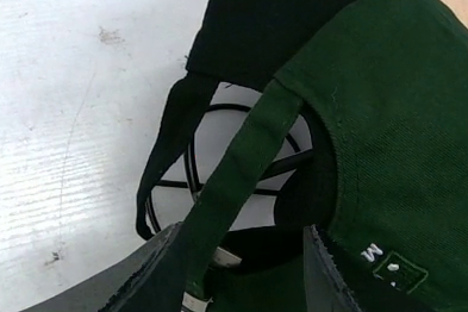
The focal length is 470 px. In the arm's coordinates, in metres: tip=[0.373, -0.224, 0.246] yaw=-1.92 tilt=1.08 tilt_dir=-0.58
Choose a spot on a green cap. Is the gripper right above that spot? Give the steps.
Green cap: at (428, 120)
Spot straight below the gripper: (227, 234)
Offset right in the image ≈ 0.055 m
Offset up in the image ≈ 0.038 m
Image right, in the arm's axes = (cos(yaw), sin(yaw)) = (cos(-1.92), sin(-1.92)) = (-0.342, -0.940)
Image up, in the arm's axes = (-sin(yaw), cos(yaw)) = (0.940, -0.342)
Move = offset right · image right + offset up · image up = 0.055 · (-0.342, -0.940) + 0.038 · (0.940, -0.342) = (0.017, -0.065) m
New position = tip + move = (0.373, -0.224) + (0.017, -0.065) = (0.390, -0.289) m
Length of the move = √(0.017² + (-0.065)²) = 0.067 m
Lined up (within 0.02 m)? 0.067 ≥ 0.02, so no
